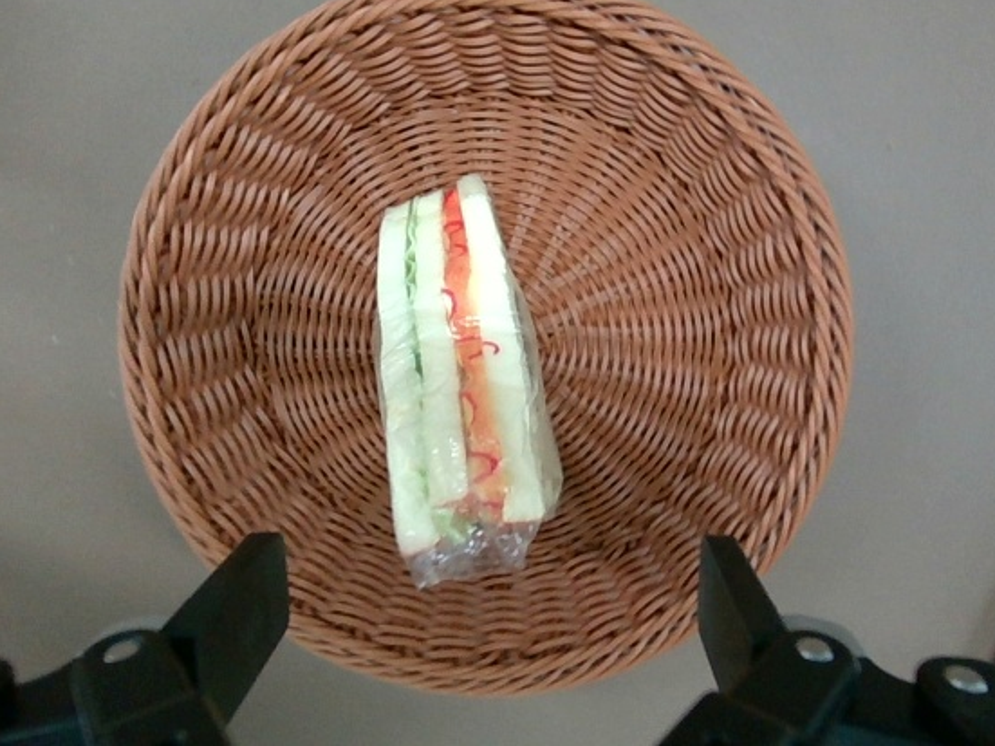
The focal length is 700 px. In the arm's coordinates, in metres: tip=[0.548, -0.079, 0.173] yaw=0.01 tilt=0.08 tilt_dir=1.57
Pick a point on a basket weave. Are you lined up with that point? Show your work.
Basket weave: pixel (663, 212)
Going straight down, the gripper lands at: (509, 478)
Error right in the image: about 0.065 m
Error up in the image: about 0.087 m
Image right, in the arm's axes = (cos(yaw), sin(yaw)) = (cos(0.01), sin(0.01)) = (1.000, 0.010)
Image up, in the arm's axes = (-sin(yaw), cos(yaw)) = (-0.010, 1.000)
Move = error right * image right + error up * image up = 0.065 * (1.000, 0.010) + 0.087 * (-0.010, 1.000) = (0.064, 0.088) m
Target = tip + move = (0.548, -0.079) + (0.064, 0.088) = (0.612, 0.009) m
Distance to move = sqrt(0.064^2 + 0.088^2) = 0.109 m
Lined up (within 0.02 m)? 0.109 >= 0.02, so no
